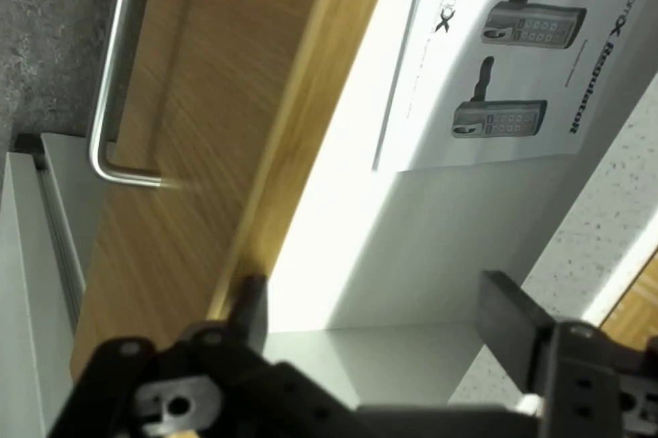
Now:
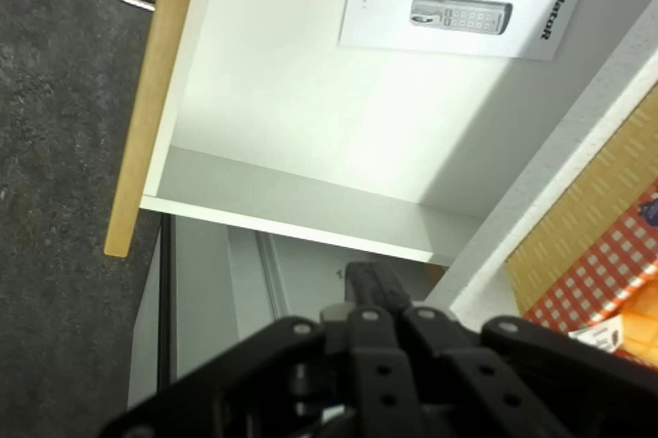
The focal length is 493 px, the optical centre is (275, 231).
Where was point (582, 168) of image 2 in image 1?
[608, 312]
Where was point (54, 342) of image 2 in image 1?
out of view
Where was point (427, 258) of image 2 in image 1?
hidden
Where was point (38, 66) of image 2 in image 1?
out of view
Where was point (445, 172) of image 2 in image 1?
[356, 287]
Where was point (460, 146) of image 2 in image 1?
[370, 251]
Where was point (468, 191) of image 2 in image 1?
[386, 302]
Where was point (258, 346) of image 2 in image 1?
on the gripper
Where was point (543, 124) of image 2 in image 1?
[467, 206]
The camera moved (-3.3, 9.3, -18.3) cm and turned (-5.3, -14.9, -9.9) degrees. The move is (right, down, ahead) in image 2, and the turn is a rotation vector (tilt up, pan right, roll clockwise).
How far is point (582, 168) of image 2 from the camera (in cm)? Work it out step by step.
Match in image 1: (608, 312)
Lens distortion: small
Corrected for the turn = (608, 312) rotated by (5.3, 14.9, 9.9) degrees = (808, 361)
Disparity in x = 808 − 582 = 226 px
Pixels from centre = 808 − 275 = 533 px
Depth = (focal length × move right − pixels from centre × move ahead) ÷ disparity = (493 × (-3.3) − 533 × (-18.3)) ÷ 226 = (-1626.9 − (-9753.9)) ÷ 226 = 8127 ÷ 226 = 36.0 cm
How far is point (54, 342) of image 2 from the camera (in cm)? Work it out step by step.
Match in image 1: out of view, so can't triangulate
Depth by eye ≈ 169.2 cm
